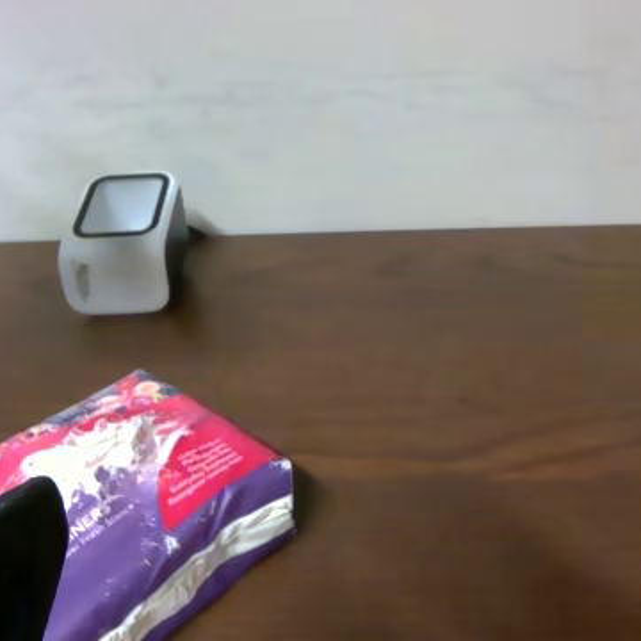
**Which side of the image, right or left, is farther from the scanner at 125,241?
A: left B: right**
B

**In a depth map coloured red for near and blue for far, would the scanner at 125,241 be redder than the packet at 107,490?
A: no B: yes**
A

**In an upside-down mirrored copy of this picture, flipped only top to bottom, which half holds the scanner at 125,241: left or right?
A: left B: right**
A

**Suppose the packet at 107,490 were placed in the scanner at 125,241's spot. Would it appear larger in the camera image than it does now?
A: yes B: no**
B

